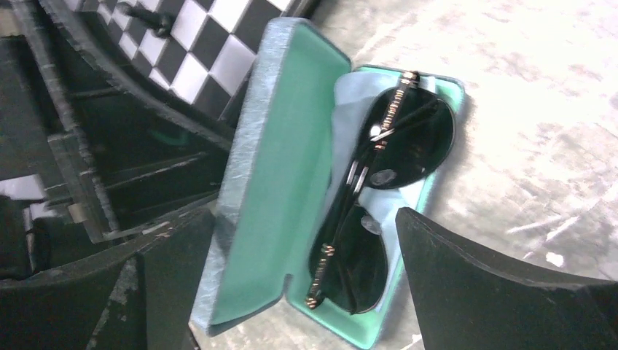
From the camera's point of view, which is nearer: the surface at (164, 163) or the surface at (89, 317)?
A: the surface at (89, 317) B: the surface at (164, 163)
A

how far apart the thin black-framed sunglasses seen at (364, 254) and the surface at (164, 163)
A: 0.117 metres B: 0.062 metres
A

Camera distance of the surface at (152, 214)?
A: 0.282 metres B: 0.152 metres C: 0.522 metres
B

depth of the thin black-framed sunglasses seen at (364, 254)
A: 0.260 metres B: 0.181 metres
B

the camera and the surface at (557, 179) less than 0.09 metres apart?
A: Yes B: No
B

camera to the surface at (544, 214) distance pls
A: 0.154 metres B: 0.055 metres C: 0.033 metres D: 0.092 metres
A

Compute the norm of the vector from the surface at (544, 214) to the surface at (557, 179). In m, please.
0.018 metres.

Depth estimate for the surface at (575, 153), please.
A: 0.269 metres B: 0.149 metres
B

